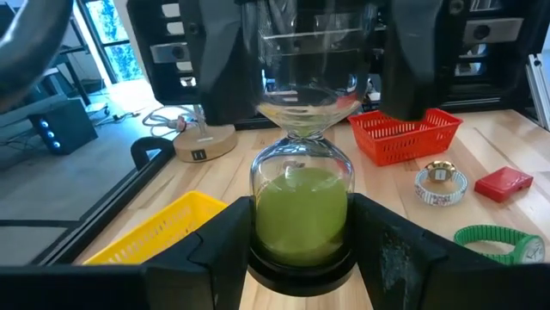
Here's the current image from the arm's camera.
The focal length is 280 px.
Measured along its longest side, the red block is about 6.2 centimeters.
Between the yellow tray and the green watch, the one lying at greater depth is the yellow tray.
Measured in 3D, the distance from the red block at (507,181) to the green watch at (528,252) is 14.4 centimeters.
